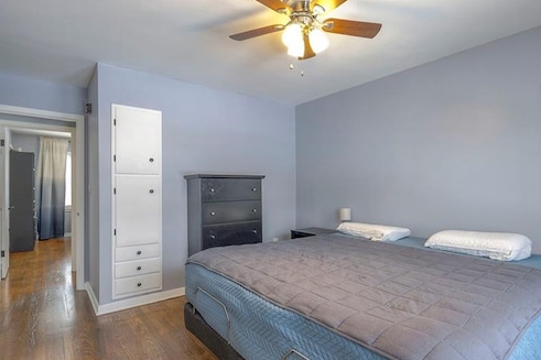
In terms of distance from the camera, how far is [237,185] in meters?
3.80

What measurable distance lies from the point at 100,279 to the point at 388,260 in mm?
2822

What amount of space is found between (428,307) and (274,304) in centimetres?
73

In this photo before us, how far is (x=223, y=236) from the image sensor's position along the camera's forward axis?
144 inches

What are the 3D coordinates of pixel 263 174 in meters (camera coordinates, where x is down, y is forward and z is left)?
(-0.08, 4.49, 0.08)

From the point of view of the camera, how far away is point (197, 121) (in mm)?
3917

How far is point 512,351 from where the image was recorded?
1082 millimetres

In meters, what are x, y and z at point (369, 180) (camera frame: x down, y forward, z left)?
(0.00, 3.66, -1.24)

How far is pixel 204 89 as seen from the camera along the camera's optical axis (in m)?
3.97

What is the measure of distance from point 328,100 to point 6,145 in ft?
15.6

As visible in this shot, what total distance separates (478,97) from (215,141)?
118 inches

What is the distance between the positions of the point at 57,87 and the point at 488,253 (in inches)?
190

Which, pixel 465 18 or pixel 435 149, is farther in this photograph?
pixel 435 149

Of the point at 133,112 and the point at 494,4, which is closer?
the point at 494,4

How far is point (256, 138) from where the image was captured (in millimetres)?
4415

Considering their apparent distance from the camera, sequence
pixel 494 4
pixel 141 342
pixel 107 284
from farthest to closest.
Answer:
pixel 107 284
pixel 141 342
pixel 494 4

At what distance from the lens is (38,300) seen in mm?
3666

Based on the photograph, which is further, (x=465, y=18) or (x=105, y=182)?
(x=105, y=182)

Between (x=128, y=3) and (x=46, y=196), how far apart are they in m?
7.35

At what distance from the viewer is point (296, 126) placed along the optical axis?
4.83 meters

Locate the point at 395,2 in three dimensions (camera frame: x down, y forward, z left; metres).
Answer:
(-1.23, 2.05, -0.87)

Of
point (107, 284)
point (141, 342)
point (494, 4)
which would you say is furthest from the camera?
point (107, 284)

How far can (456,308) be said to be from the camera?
4.15 ft
